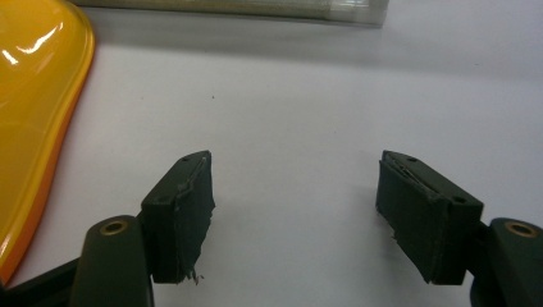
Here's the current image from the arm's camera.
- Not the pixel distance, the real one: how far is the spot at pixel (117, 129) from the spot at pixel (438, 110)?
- Somewhere around 163 millimeters.
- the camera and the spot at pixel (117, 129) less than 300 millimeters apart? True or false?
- true
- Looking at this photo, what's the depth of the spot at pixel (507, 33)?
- Around 159 millimeters.
